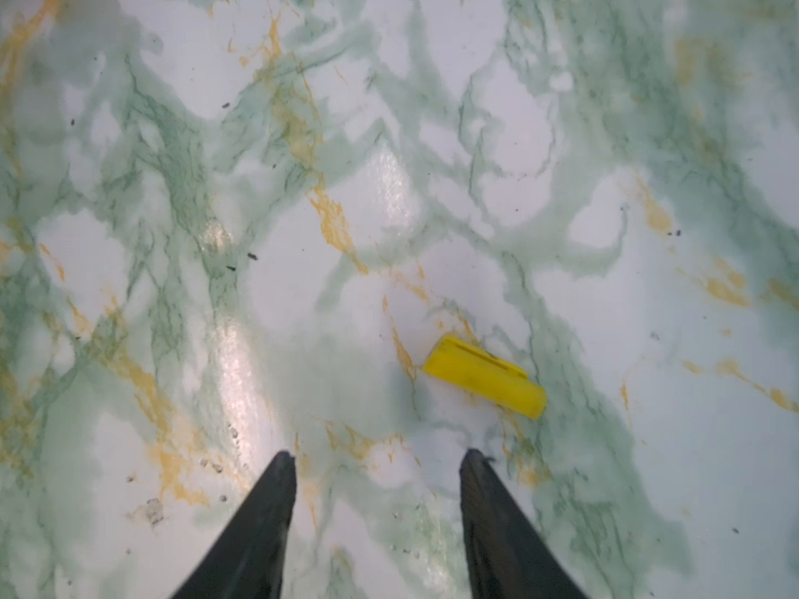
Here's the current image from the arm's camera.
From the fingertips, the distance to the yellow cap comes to 0.054 m.
